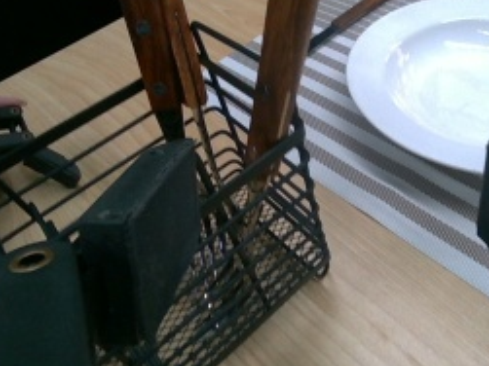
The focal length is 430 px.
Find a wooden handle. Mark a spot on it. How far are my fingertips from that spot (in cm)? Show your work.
Where the fingertips would meet: pixel (334, 166), depth ≈ 11.2 cm
Wooden handle: pixel (283, 47), depth ≈ 12.6 cm
Ahead = object depth − fingertip depth = 12.6 − 11.2 = 1.4 cm
Right of the fingertips ≈ -1.4 cm
Down from the fingertips ≈ -3.5 cm
Total distance = √(ahead² + right² + down²) = √(1.4² + (-1.4)² + (-3.5)²) = 4.0 cm
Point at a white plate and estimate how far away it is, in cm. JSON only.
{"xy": [482, 67], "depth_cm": 35.3}
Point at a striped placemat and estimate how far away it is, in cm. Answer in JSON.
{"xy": [415, 195], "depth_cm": 28.1}
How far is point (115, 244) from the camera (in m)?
0.07
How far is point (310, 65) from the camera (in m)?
0.40
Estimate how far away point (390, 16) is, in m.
0.37
